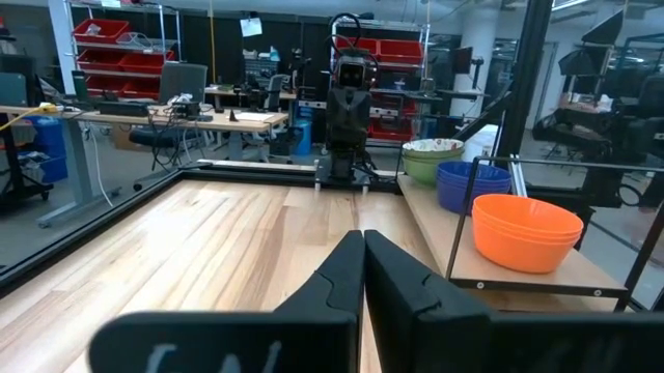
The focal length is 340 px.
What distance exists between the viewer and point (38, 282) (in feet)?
1.258

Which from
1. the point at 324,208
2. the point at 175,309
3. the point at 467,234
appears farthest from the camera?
the point at 324,208

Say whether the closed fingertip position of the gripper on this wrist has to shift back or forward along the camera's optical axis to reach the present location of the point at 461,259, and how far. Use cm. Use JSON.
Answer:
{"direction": "forward", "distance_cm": 29.7}

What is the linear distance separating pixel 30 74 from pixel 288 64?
82.04 inches

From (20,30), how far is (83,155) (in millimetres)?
2025

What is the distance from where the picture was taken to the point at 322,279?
0.072m

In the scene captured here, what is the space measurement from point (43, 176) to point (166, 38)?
5.742 ft

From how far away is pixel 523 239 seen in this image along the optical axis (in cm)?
36.7

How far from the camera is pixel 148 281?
399mm

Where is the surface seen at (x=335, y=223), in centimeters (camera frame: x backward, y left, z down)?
(-58.9, -0.1, 5.8)

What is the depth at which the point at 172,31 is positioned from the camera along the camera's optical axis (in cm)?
344.6

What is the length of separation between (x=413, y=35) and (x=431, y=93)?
61.8cm

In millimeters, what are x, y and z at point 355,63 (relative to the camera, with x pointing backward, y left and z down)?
(-584, -36, -220)

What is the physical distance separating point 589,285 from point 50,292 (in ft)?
1.956

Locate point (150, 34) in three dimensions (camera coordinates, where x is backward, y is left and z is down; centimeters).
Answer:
(-347.5, 191.9, -162.5)

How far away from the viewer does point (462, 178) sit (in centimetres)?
51.8

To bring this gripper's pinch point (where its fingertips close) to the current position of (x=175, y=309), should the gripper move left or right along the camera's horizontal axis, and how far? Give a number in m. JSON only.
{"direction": "left", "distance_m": 0.180}

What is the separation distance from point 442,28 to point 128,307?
374.7 cm

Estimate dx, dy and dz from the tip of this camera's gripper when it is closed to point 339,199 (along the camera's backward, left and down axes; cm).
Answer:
(-59.3, 0.0, 0.0)

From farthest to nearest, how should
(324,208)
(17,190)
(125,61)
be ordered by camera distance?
1. (125,61)
2. (17,190)
3. (324,208)

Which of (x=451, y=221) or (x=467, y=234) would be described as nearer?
(x=467, y=234)

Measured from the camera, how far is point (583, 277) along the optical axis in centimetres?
38.4

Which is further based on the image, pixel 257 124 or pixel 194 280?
pixel 257 124

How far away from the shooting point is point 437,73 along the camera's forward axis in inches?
135.37

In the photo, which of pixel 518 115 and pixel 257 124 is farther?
pixel 257 124

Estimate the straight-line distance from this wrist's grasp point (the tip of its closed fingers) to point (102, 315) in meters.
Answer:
0.356

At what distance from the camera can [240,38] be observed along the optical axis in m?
3.437
